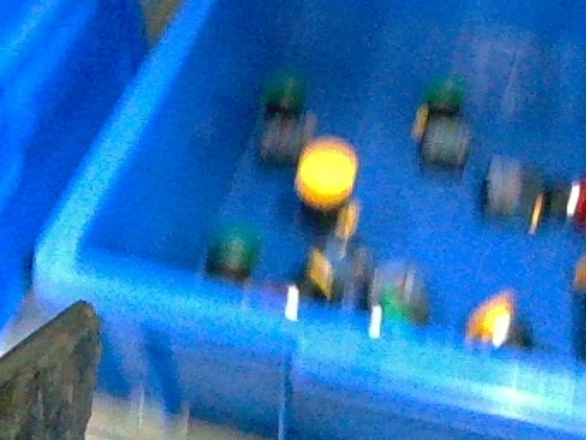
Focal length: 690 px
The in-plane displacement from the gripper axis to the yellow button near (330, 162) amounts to 0.005 m right and 0.162 m down.
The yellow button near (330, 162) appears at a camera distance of 0.480 m.
